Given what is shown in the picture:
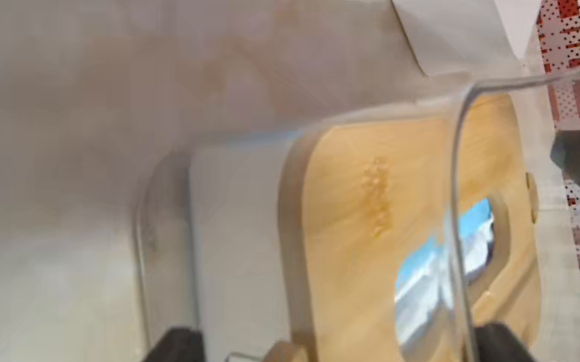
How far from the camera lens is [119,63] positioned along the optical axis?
0.527 feet

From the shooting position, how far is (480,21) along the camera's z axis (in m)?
0.265

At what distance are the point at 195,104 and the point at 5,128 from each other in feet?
0.202

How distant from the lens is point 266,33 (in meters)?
0.210

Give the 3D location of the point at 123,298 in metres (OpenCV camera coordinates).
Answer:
(-0.048, 0.031, 0.163)

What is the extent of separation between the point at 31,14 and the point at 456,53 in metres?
0.228

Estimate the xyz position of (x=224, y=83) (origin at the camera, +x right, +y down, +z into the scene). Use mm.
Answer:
(-25, -36, 192)

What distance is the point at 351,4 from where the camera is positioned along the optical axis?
259 mm

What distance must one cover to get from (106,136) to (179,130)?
0.086 feet

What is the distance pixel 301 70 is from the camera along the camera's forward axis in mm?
225

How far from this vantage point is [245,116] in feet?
0.655

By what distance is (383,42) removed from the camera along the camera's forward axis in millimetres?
280

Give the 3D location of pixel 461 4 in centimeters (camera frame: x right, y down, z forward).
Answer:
(9.6, -9.2, 26.4)

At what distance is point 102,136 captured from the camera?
15.7cm

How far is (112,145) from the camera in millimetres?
159

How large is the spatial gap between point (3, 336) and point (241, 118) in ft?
0.318
